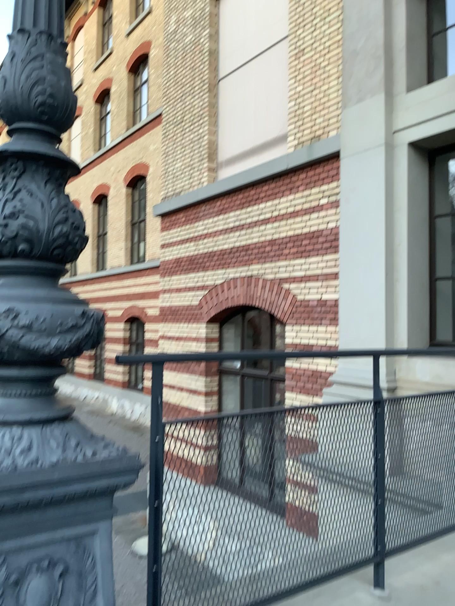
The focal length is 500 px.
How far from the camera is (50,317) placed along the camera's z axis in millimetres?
1217

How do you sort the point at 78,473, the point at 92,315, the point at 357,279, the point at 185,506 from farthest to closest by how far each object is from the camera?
the point at 357,279, the point at 185,506, the point at 92,315, the point at 78,473

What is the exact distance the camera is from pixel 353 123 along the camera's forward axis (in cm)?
489

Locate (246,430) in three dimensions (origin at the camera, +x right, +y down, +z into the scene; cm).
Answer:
(7, 47, 177)

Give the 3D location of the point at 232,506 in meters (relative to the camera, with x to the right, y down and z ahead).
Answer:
(0.02, 0.72, 1.72)

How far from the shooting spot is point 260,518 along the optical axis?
1.79 meters

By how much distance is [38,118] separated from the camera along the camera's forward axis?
4.32 feet

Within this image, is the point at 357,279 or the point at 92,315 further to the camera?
the point at 357,279

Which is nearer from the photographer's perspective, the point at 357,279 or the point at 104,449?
the point at 104,449

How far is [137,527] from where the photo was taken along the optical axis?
159 cm

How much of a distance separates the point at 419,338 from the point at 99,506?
4.06 metres

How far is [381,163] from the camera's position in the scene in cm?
472

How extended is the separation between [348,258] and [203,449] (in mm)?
3542

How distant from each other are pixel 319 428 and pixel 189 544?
26.4 inches

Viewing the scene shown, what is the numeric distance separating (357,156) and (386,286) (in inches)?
50.7

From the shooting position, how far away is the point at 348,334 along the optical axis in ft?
15.8

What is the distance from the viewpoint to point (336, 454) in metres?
2.04

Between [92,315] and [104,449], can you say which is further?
[92,315]

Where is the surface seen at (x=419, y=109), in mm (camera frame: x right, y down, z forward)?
(1742, -1695, 4547)

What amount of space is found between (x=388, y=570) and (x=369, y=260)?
2931mm

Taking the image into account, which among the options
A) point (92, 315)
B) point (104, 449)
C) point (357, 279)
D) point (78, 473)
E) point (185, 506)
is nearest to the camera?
point (78, 473)

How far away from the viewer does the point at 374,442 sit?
85.2 inches

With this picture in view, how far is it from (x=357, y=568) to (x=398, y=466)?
0.47m
